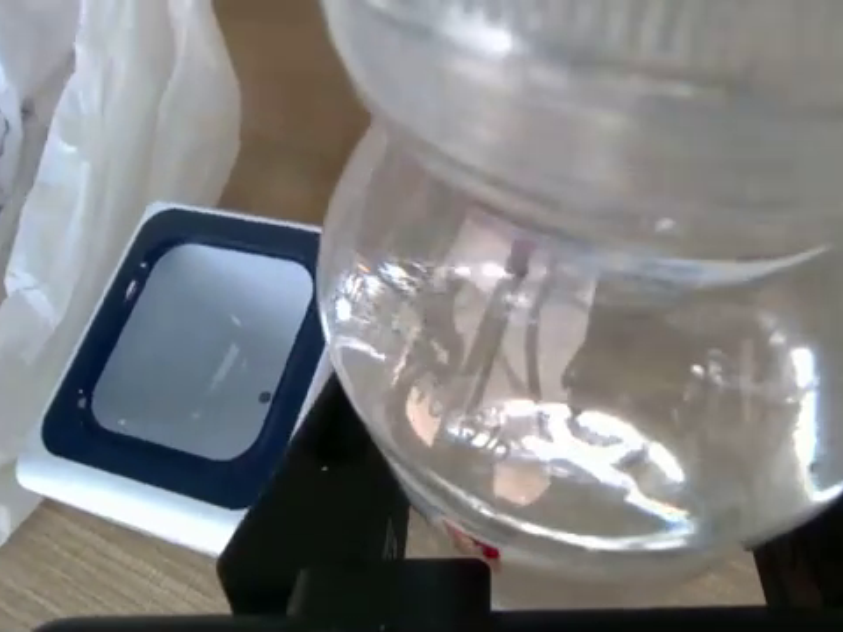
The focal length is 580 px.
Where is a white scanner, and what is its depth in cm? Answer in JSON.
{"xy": [195, 369], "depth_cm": 17.6}
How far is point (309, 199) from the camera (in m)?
0.289
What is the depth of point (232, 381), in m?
0.172
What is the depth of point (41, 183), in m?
0.208
